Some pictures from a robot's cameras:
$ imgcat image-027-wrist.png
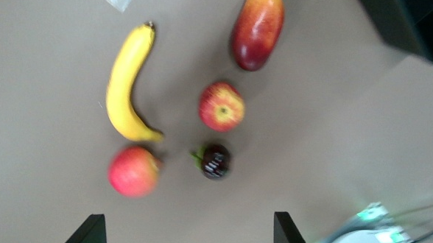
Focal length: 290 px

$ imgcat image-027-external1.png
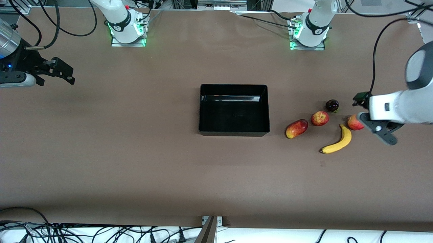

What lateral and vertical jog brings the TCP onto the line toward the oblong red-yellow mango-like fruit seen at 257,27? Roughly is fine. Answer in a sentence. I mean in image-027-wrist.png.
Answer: Move the gripper 7cm right and 16cm up.
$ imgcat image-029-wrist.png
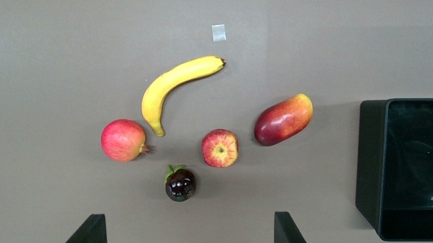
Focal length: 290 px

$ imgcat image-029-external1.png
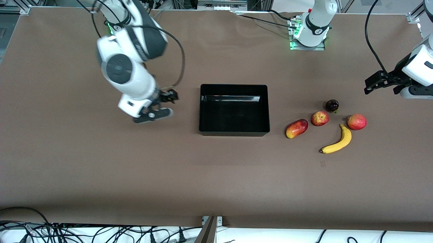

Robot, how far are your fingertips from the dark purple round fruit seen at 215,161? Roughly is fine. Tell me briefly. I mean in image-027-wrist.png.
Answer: 30cm from the fingertips.
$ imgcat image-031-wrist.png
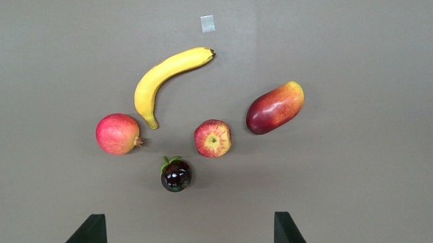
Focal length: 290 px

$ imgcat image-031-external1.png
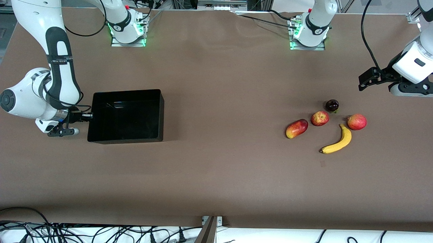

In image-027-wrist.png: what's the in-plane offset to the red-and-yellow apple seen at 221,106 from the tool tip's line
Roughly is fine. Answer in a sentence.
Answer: Correction is 3cm right and 5cm up.
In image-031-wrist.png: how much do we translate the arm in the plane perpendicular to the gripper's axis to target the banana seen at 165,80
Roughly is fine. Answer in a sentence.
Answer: Slide 7cm left and 9cm up.
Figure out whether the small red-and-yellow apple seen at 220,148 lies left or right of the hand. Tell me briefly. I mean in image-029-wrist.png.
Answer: My answer: right.
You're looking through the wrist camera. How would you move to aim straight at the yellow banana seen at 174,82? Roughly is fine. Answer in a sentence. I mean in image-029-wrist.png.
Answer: Shift 5cm left and 8cm up.
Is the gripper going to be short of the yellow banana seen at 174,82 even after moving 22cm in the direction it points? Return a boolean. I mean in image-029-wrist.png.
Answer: true
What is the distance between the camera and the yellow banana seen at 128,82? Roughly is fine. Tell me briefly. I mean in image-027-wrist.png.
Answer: 42cm or so.
